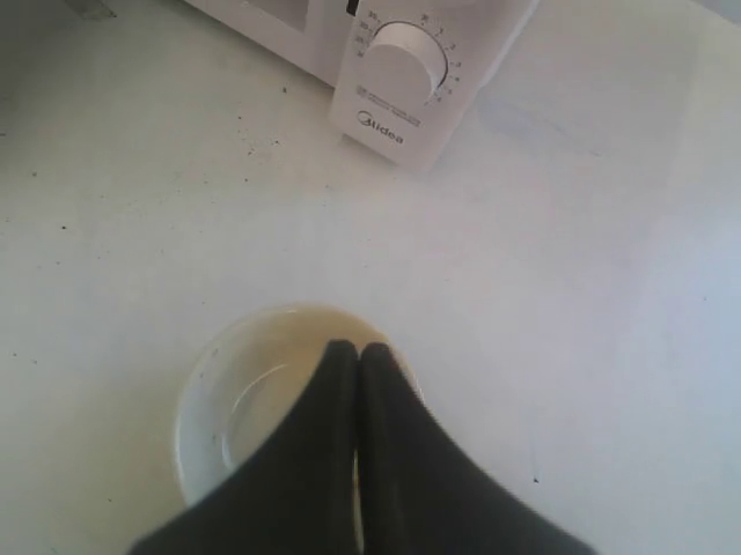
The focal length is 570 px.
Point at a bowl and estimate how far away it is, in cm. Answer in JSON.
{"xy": [243, 404], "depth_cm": 33.5}
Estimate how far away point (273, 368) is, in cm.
34.2
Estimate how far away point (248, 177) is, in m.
0.409
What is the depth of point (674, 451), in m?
0.366
